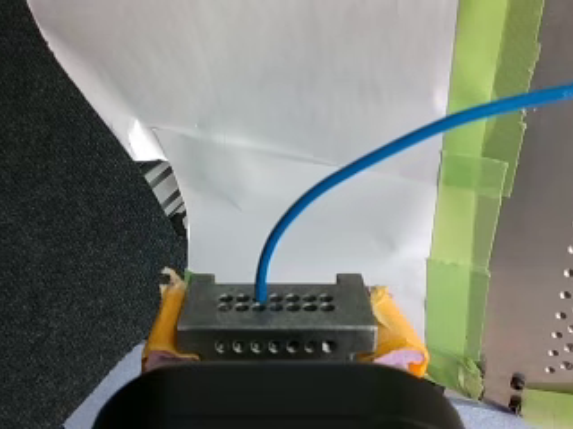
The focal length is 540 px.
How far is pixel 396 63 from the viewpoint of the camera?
1.058ft

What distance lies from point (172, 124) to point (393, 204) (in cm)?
21.4

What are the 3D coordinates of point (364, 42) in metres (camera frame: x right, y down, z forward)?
(0.046, -0.102, 0.326)

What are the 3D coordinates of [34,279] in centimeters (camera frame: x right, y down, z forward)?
(-21.0, 5.5, 44.2)

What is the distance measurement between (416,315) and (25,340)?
324 mm

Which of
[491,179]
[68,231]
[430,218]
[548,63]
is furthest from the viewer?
[68,231]

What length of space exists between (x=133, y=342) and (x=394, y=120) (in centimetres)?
34.7

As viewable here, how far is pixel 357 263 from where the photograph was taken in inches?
17.30

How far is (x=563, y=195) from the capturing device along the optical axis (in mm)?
322

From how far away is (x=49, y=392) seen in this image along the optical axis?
466mm

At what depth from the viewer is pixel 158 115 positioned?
482 mm

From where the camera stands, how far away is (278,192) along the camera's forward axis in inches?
17.66

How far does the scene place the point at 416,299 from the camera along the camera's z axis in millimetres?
432

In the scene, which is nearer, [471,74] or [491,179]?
[471,74]

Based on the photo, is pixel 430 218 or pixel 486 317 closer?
pixel 430 218

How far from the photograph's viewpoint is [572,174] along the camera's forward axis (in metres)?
0.31

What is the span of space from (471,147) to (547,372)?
0.20 metres

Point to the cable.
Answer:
[267, 260]
